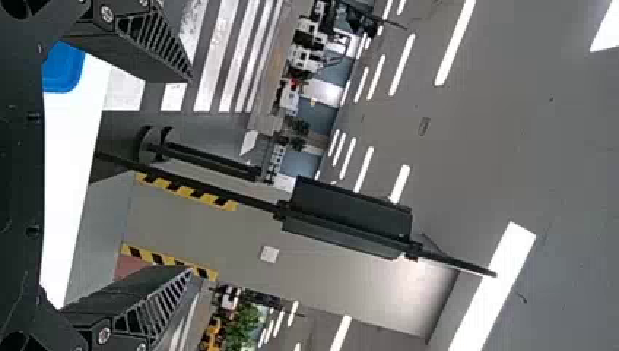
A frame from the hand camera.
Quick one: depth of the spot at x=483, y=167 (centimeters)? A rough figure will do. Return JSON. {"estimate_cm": 262}
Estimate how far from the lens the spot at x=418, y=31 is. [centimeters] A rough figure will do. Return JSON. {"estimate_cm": 557}
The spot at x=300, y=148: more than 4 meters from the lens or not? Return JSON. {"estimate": true}
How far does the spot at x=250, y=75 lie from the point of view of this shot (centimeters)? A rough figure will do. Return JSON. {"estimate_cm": 471}
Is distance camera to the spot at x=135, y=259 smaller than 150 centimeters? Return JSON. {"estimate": false}
